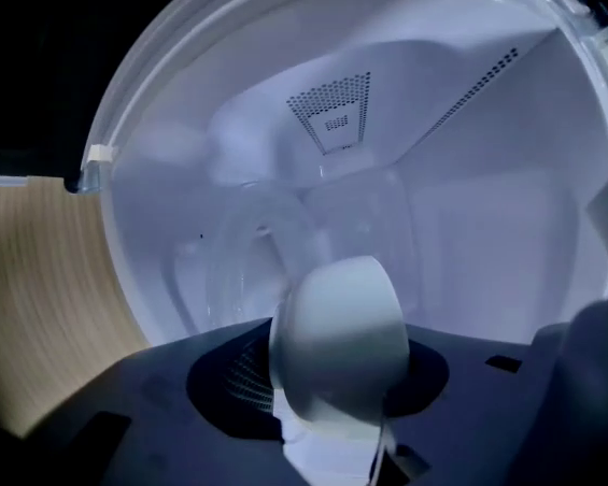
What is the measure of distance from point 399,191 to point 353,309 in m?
0.24

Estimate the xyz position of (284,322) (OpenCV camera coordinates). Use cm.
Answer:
(-1.0, 4.2, 8.1)

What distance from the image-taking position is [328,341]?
0.222 ft

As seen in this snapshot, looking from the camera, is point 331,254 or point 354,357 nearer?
point 354,357

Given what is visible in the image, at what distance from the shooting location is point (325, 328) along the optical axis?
7.1cm

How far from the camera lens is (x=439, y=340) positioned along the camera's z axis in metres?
0.05

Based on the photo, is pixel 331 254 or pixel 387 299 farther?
pixel 331 254

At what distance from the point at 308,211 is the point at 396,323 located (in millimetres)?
239

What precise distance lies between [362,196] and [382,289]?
21.7 cm

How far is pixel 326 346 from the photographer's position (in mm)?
67

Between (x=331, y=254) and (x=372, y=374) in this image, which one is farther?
(x=331, y=254)

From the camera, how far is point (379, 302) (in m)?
0.07

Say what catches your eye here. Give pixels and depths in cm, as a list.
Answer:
- white bowl [339, 334]: 6.8 cm

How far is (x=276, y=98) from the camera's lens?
0.08 meters

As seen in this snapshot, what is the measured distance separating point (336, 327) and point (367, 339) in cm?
1.5

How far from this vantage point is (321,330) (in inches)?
2.78

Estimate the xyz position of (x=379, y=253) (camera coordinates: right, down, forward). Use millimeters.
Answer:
(132, 19, 268)

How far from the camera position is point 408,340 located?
62 millimetres
